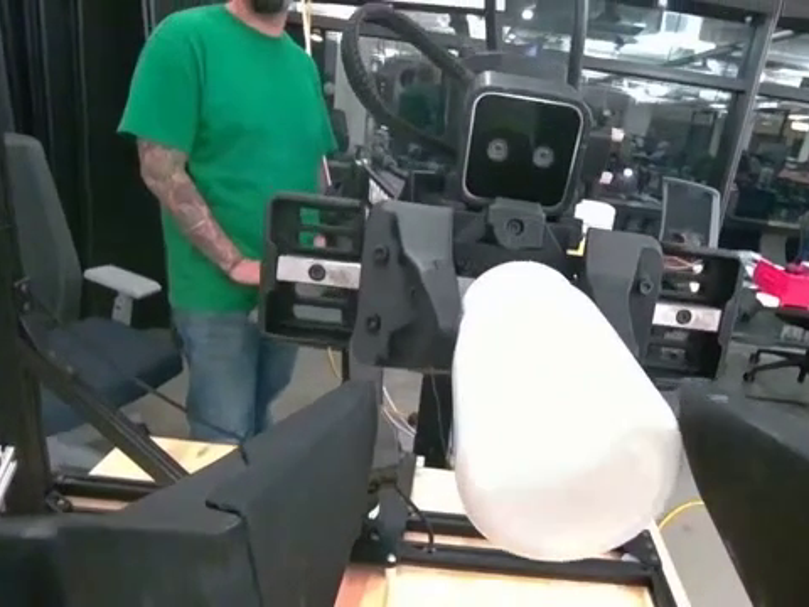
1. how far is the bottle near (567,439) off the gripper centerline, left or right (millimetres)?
I'd say 3 mm right.
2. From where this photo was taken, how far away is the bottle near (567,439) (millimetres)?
Somewhere near 91 mm.
